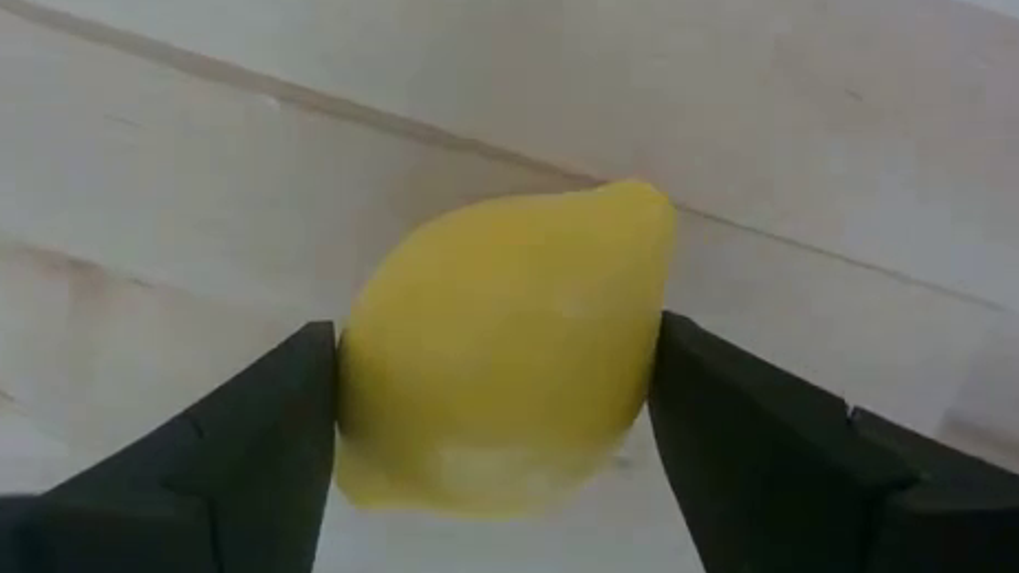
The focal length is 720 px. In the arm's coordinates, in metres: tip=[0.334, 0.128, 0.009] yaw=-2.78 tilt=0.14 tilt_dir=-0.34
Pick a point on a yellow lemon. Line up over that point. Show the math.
Yellow lemon: at (499, 347)
Going straight down, the gripper lands at: (493, 344)
Error right in the image ~ 0.000 m
Error up in the image ~ 0.009 m
Image right, in the arm's axes = (cos(yaw), sin(yaw)) = (cos(-2.78), sin(-2.78)) = (-0.935, -0.354)
Image up, in the arm's axes = (-sin(yaw), cos(yaw)) = (0.354, -0.935)
Move = error right * image right + error up * image up = 0.000 * (-0.935, -0.354) + 0.009 * (0.354, -0.935) = (0.003, -0.008) m
Goal = tip + move = (0.334, 0.128) + (0.003, -0.008) = (0.337, 0.120) m
Length of the move = sqrt(0.003**2 + (-0.008)**2) = 0.009 m
Lined up to begin with (within 0.02 m)? 0.009 < 0.02, so yes
